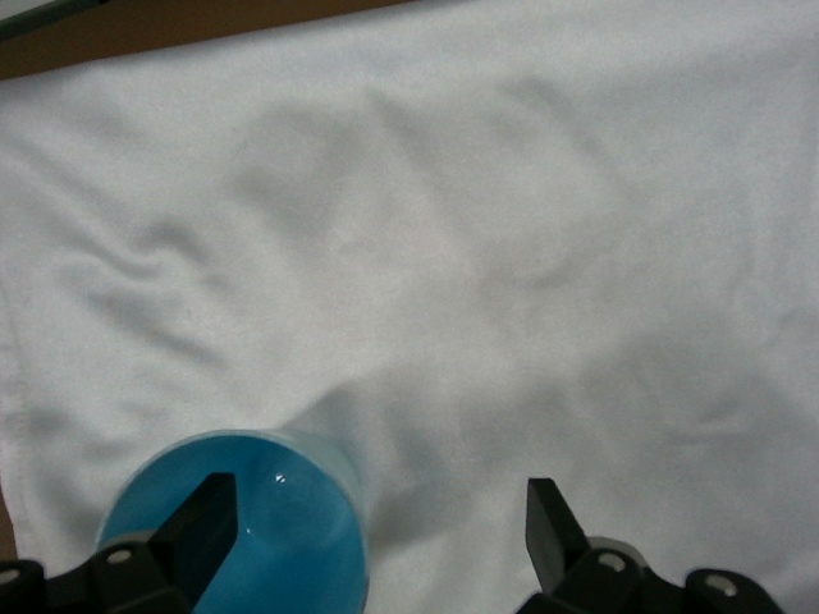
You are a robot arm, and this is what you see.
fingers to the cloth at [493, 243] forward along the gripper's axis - 7.7 cm
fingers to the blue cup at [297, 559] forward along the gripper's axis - 4.2 cm
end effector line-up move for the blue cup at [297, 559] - left: 3.9 cm; down: 4.7 cm
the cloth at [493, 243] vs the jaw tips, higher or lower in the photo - higher
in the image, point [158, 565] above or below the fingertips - below
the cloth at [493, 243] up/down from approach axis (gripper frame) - up: 8.8 cm
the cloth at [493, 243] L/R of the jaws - right
